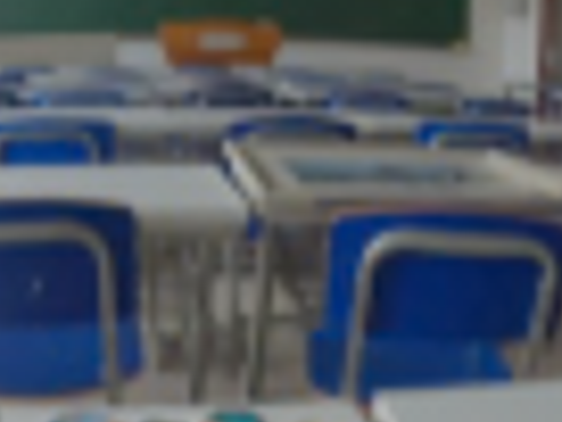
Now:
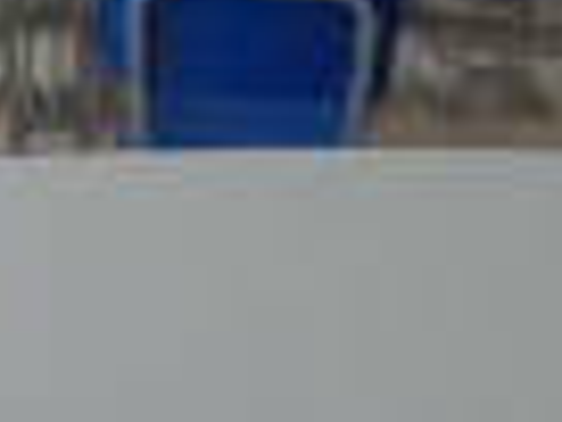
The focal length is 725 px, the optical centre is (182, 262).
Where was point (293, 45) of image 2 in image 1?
[489, 296]
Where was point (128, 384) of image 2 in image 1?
out of view
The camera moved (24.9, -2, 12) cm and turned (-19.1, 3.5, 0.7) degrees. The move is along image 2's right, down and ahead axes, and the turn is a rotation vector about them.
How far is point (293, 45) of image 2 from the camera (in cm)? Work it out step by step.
In image 1: (489, 296)
Lens distortion: too large to triangulate
Depth ≈ 86.1 cm
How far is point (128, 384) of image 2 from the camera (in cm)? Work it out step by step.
In image 1: out of view, so can't triangulate
Depth ≈ 28.7 cm
